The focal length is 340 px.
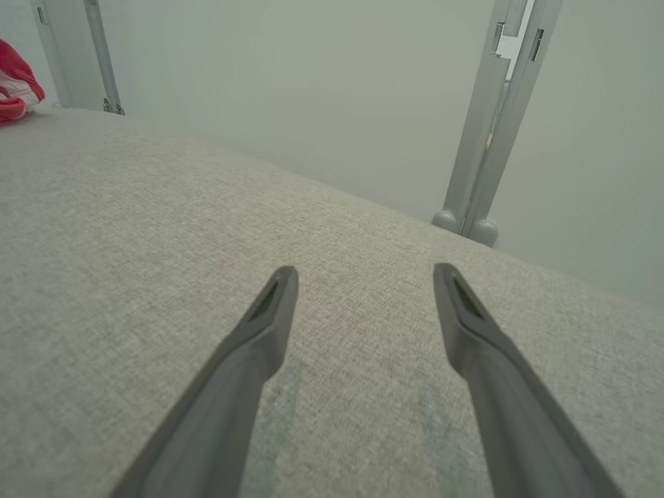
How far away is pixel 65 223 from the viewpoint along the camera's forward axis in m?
0.195

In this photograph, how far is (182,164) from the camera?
0.953 ft

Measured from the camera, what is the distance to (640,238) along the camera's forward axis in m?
0.409

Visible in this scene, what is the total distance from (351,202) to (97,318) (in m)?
0.181

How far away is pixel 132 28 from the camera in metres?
0.821

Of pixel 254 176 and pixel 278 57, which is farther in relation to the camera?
pixel 278 57

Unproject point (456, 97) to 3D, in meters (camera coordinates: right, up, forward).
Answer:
(0.176, 0.212, 0.467)

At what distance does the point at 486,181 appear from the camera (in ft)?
1.640

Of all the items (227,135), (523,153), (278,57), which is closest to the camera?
(523,153)

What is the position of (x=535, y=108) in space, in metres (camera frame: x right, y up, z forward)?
(0.266, 0.184, 0.425)

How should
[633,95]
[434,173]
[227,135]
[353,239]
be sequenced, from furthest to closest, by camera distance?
[227,135] → [434,173] → [633,95] → [353,239]

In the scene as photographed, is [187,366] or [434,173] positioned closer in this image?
[187,366]

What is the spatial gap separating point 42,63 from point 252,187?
0.931m

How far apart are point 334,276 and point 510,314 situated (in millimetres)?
88

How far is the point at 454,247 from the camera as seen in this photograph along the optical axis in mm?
219

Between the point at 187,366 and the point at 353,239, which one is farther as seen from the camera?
the point at 353,239

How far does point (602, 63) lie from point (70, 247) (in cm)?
52.6

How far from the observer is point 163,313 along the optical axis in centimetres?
14.3

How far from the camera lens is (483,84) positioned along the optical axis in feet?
1.448

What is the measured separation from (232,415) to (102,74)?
1.159 metres

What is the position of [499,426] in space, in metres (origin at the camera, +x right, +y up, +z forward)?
(0.032, -0.034, 0.063)

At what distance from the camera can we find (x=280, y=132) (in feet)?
2.245

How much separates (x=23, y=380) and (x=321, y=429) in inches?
3.91
